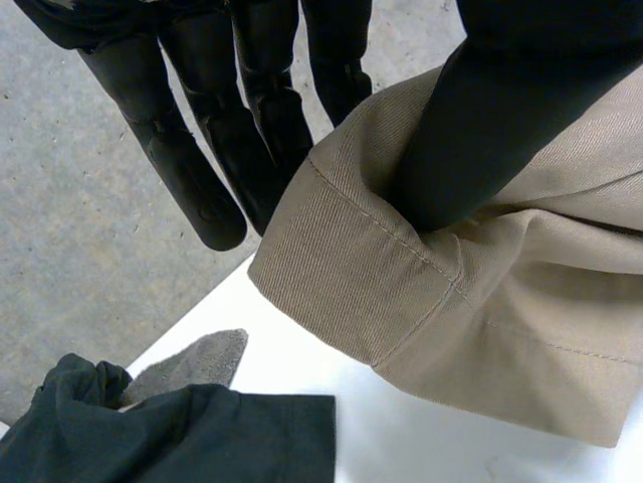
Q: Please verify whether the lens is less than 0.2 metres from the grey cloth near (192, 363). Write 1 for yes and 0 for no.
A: 0
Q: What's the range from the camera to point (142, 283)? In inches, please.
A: 23.6 inches
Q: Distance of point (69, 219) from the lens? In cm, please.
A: 54.4 centimetres
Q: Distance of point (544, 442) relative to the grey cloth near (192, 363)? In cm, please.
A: 31.7 centimetres
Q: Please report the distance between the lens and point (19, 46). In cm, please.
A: 48.4 centimetres
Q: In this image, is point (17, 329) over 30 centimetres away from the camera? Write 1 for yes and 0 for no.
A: 1
